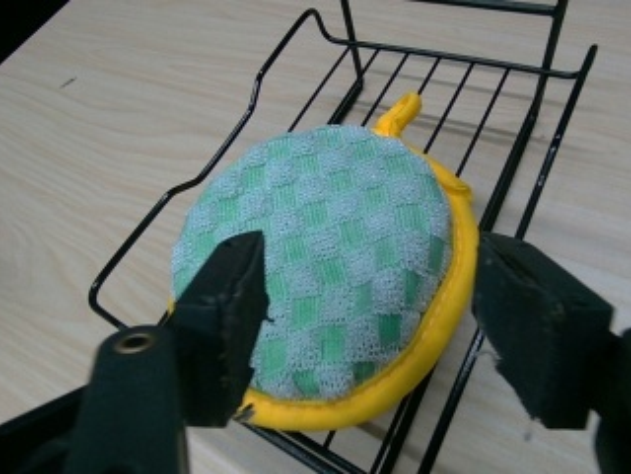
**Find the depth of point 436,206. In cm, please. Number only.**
14.6

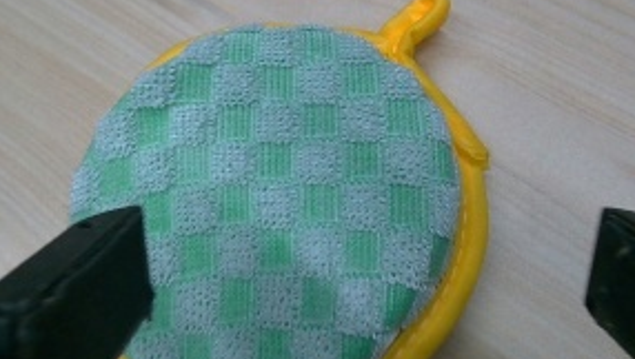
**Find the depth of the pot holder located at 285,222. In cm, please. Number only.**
12.0

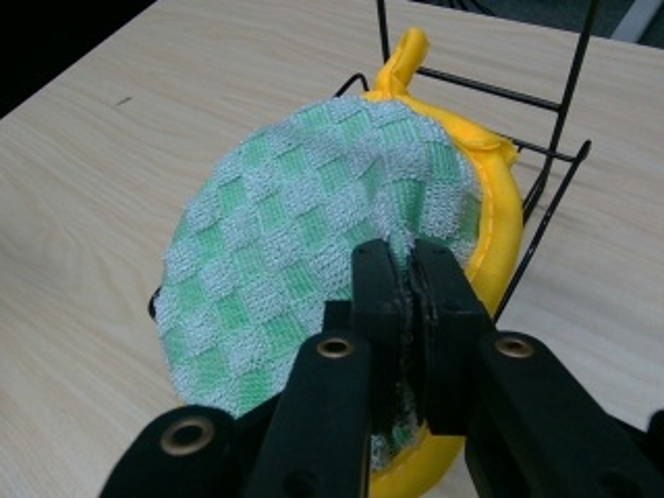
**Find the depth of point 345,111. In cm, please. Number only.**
13.3

